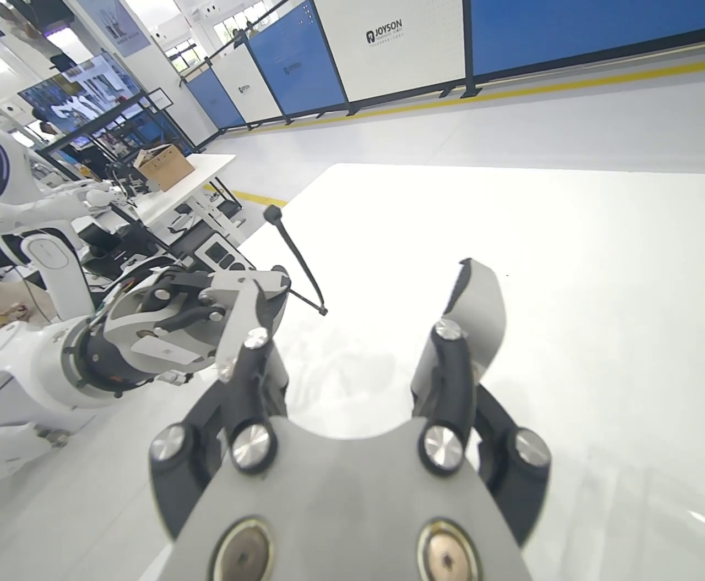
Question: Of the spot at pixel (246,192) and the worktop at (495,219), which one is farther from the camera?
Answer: the spot at pixel (246,192)

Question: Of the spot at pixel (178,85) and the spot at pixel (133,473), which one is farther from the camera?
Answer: the spot at pixel (178,85)

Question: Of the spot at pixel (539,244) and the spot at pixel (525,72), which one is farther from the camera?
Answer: the spot at pixel (525,72)

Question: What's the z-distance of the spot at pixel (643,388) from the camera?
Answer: 20.6 cm

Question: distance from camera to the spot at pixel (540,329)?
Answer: 26.0 cm

